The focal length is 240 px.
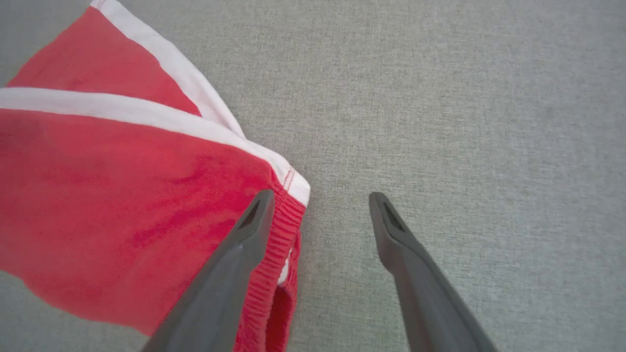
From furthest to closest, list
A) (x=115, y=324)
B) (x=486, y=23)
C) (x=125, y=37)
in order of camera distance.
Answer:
(x=125, y=37)
(x=486, y=23)
(x=115, y=324)

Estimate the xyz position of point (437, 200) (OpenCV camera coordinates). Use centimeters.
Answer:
(7.0, 1.5, 13.6)

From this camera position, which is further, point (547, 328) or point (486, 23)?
point (486, 23)

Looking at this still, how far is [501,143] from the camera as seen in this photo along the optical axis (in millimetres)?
141

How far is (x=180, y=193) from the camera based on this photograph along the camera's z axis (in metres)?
0.14

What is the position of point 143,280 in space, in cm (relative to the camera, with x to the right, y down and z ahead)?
(-9.5, 5.9, 13.3)

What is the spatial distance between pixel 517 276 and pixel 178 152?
201mm

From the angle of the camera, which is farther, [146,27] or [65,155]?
[146,27]

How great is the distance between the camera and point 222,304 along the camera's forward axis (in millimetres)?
62

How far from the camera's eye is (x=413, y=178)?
0.14 m

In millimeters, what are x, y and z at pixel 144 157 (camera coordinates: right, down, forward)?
(-105, -10, 148)

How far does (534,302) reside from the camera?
12.1cm

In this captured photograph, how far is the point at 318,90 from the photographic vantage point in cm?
16.2

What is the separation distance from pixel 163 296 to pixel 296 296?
0.237 feet

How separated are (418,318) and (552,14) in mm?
237

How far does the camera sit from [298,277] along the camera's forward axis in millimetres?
136

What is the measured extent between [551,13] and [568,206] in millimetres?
144

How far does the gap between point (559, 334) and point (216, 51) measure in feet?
0.90

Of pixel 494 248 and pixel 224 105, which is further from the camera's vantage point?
pixel 224 105

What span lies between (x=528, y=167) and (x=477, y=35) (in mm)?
97

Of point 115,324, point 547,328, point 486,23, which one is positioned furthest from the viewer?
point 486,23

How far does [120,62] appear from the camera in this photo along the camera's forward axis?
180 millimetres

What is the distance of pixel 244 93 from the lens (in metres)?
0.17
